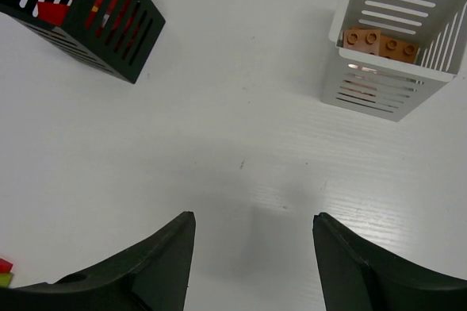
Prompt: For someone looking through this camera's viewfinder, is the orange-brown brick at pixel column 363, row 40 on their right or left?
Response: right

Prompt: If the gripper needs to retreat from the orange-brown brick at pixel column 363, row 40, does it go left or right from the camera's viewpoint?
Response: left

